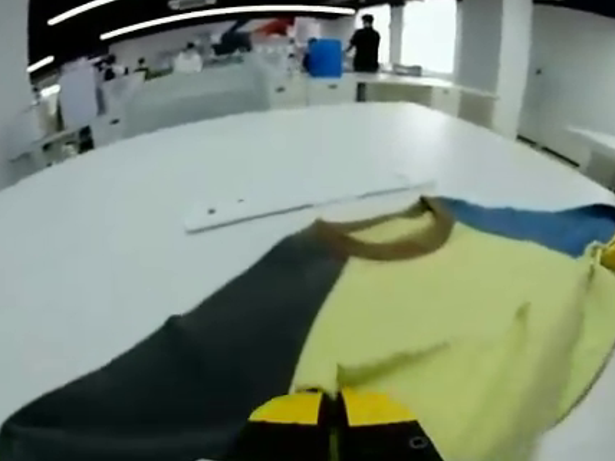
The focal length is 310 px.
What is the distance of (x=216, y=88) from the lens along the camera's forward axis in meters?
0.813

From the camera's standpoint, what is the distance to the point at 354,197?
0.321 meters

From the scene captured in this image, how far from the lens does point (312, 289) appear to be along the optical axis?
0.650 feet

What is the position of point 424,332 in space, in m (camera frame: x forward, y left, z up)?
(0.157, -0.066, -0.057)

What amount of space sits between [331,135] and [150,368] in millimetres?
492

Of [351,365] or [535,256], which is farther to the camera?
[535,256]

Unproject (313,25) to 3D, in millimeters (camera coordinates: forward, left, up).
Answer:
(5324, -46, 4299)

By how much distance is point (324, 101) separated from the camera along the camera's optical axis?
7.013 feet

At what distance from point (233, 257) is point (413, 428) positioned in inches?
7.54

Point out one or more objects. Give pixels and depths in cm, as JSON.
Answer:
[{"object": "white table", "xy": [74, 254], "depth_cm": 25.5}]

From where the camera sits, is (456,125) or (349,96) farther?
(349,96)

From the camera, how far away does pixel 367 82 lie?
2252 millimetres

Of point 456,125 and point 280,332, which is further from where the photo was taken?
point 456,125

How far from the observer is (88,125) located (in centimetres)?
157.8

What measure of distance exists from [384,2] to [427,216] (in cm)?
660.9

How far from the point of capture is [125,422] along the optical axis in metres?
0.110

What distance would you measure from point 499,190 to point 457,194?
7.9 cm

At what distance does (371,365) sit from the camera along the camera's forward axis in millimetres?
139
